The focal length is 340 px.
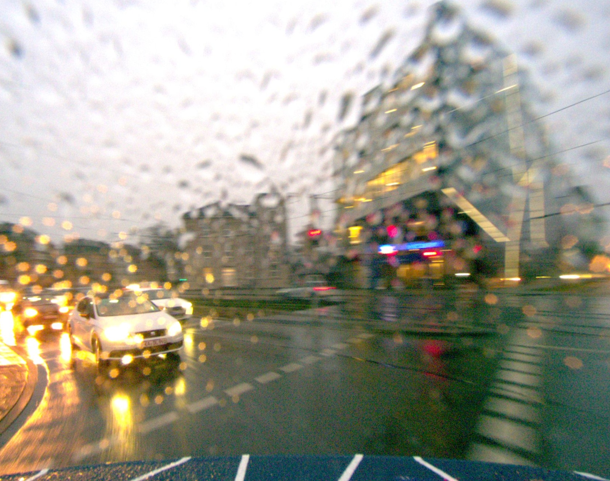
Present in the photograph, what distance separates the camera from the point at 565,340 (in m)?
8.58

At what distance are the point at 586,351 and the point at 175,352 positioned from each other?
8.12 metres

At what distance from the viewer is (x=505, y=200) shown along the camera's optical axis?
40.6 metres

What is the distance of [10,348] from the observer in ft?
26.9

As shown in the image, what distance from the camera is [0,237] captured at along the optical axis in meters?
53.8

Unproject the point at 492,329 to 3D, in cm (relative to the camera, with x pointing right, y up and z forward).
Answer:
(509, -256, 1024)

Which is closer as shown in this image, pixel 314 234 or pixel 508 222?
pixel 314 234

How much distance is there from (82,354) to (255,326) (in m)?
5.78

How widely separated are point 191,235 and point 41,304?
40.6 m

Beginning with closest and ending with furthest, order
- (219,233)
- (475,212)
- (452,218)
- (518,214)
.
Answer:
(475,212), (452,218), (518,214), (219,233)

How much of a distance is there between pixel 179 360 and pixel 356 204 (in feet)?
148

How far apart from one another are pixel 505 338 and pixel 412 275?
42606mm

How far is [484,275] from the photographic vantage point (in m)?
34.1

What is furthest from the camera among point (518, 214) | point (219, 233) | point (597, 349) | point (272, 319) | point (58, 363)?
point (219, 233)

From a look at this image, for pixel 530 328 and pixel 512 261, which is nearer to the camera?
pixel 530 328

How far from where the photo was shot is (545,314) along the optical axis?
14.4 metres

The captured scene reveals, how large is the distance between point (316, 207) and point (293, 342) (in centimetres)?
502

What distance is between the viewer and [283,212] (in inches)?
2199

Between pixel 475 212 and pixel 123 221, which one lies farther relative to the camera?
pixel 475 212

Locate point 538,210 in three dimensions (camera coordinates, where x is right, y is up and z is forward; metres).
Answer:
(32.46, 3.68, 56.03)

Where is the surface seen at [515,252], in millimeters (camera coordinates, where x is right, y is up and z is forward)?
(23066, -1827, 43043)

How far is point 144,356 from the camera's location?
5831mm

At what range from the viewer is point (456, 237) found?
37690mm
